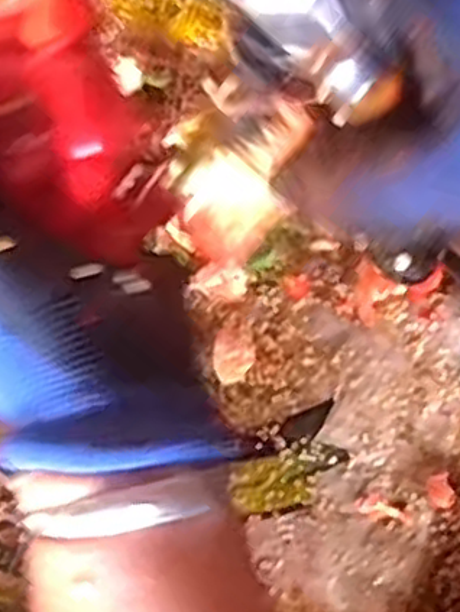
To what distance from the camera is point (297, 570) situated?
69.9cm

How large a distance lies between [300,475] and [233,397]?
80 millimetres

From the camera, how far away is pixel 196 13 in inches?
31.98

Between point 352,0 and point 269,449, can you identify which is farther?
point 269,449

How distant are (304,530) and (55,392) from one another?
48.7 cm

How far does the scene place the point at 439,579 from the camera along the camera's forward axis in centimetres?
70.8

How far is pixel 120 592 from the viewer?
0.242 metres

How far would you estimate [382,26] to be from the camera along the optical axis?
0.223m

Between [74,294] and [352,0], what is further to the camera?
[74,294]

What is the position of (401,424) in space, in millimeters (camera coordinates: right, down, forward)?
(135, 94, 721)

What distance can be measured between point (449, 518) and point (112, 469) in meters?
0.527

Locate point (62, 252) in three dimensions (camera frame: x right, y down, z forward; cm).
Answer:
(-5.1, -1.6, 27.6)

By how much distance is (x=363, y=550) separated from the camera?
0.705 metres

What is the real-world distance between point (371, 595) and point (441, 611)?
5.8cm

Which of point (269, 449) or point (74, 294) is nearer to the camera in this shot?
point (74, 294)

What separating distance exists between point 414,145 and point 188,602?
13.5 centimetres

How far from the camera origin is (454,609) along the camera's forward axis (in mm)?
705

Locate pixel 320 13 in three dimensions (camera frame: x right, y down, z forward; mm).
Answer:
(22, -70, 219)

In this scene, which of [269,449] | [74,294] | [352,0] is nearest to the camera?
[352,0]

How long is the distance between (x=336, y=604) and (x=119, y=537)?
49.1cm

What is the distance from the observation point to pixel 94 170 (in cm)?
27.7

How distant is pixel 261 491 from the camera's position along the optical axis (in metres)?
0.710

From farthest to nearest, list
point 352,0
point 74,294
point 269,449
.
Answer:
point 269,449 → point 74,294 → point 352,0
